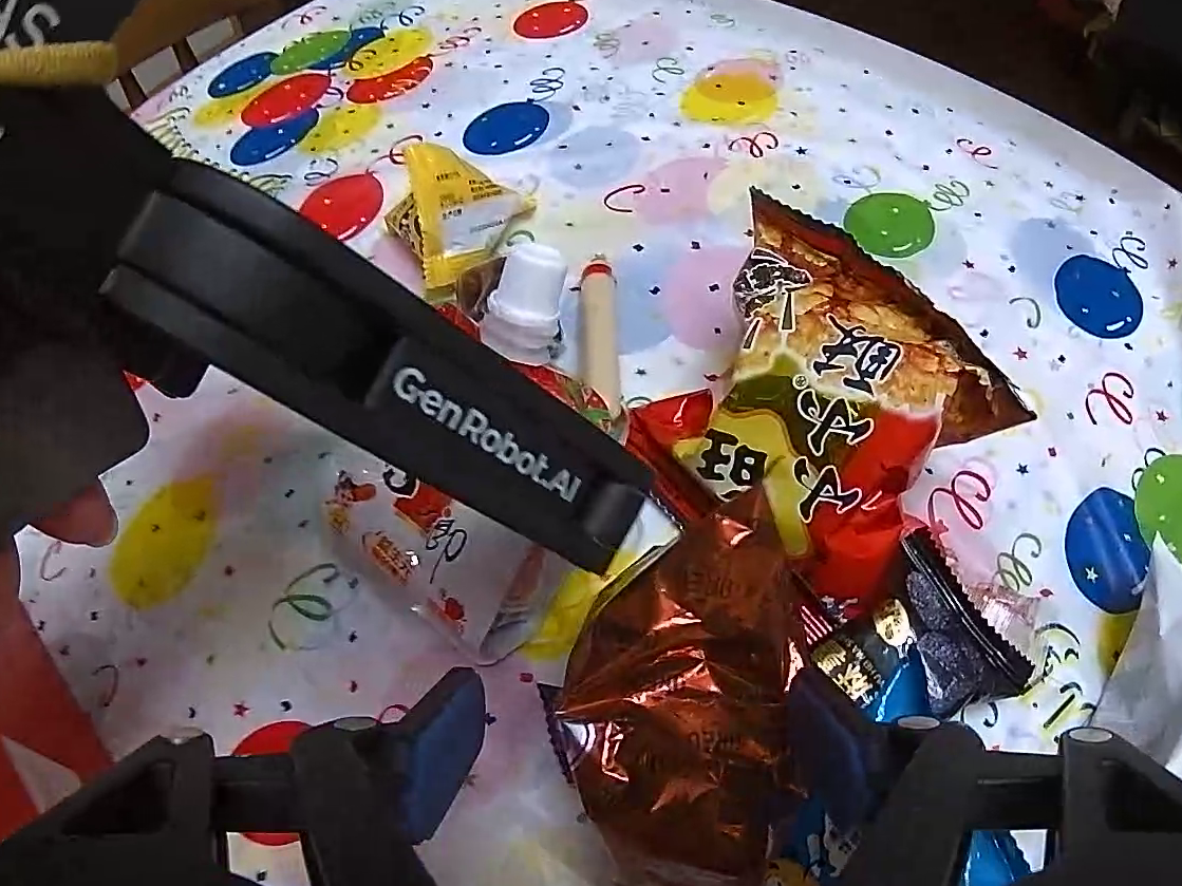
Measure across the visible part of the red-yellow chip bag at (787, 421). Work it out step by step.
Physical size ≈ 7.9 cm
Endpoints: (721, 497), (910, 284)
Size in pixels = √((910 - 721)² + (497 - 284)²) = 285 px
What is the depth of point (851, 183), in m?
0.32
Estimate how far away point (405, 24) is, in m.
0.40
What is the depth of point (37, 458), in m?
0.10
